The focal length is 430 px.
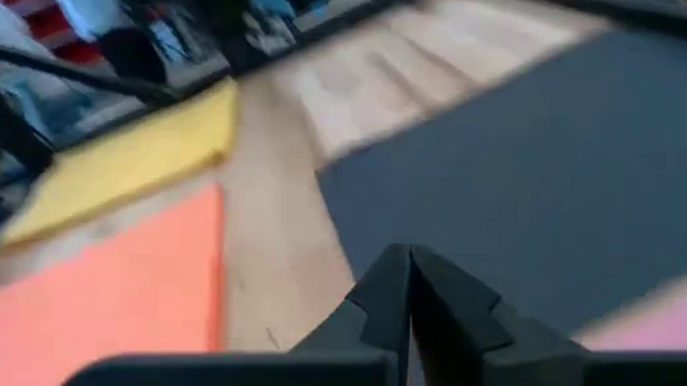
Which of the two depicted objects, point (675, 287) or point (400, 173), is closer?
point (675, 287)

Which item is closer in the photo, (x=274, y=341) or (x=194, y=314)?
(x=274, y=341)

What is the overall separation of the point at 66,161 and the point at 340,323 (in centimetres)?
75.1

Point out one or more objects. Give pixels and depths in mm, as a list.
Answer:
- black sheet [582, 157]: 270 mm

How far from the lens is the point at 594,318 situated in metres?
0.188

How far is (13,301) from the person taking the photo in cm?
40.8

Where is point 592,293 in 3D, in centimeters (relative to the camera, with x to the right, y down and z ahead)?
(12.1, 4.8, 19.8)

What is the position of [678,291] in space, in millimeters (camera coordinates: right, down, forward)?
(152, 45, 182)

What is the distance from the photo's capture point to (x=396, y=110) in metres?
0.420

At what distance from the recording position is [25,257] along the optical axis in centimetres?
47.4

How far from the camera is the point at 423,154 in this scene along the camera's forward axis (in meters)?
0.341

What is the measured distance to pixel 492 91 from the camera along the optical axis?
37.6cm

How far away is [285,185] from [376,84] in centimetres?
17.4

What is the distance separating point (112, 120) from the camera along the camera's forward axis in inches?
27.74

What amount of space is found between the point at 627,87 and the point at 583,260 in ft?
0.565

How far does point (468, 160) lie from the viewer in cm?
31.4

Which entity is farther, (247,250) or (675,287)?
(247,250)

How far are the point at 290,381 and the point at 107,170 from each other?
24.77 inches
